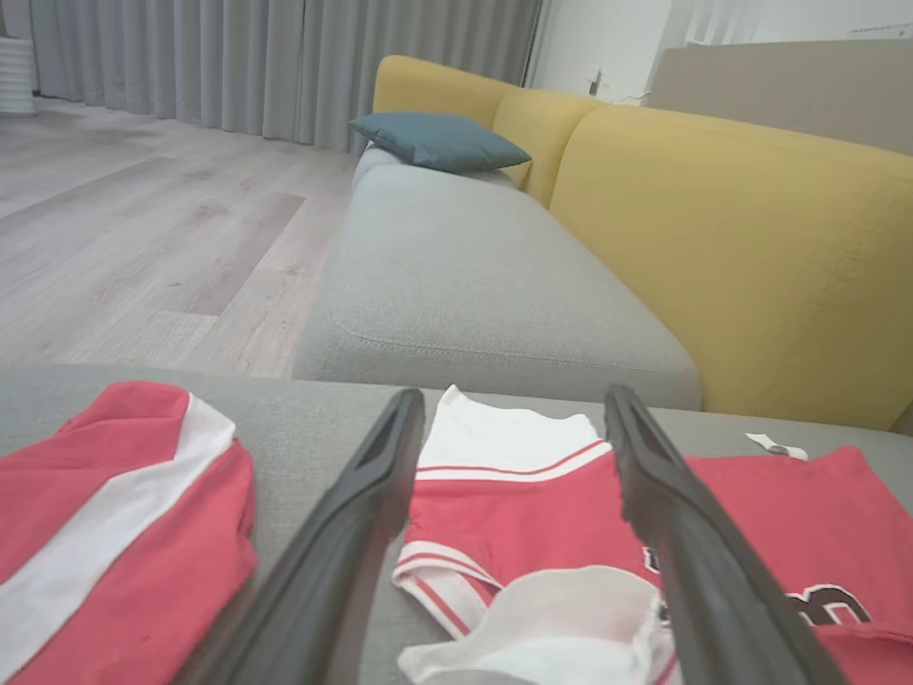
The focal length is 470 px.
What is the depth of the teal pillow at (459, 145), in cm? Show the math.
True span ~ 62.6 cm
Opposite edges: (354, 127), (529, 157)
Span in pixels = sqrt((529 - 354)**2 + (157 - 127)**2) = 178 px
Distance = focal length * true span / span in pixels = 470 * 62.6 / 178 = 165.3 cm
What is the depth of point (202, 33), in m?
2.756
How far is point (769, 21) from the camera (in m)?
1.469
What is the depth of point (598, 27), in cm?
212.2
